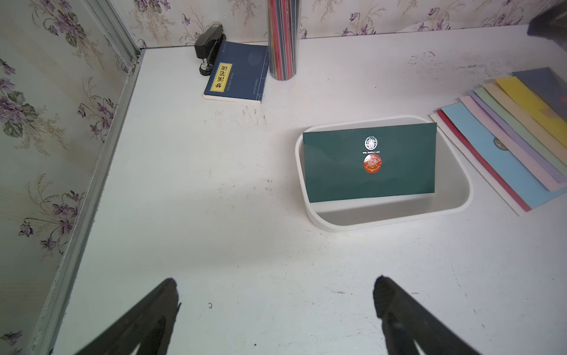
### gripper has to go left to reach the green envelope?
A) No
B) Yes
A) No

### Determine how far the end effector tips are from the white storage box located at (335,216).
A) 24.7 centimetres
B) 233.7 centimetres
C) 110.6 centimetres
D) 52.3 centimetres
A) 24.7 centimetres

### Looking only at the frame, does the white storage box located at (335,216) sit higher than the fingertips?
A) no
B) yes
B) yes

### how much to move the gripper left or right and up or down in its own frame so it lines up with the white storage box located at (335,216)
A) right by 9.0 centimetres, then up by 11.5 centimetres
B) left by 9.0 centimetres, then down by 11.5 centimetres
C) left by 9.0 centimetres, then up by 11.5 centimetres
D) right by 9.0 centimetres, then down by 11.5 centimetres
D) right by 9.0 centimetres, then down by 11.5 centimetres

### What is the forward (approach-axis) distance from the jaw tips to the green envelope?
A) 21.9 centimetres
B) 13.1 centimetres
A) 21.9 centimetres

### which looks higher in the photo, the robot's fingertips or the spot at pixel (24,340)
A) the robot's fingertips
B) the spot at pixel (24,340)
A) the robot's fingertips

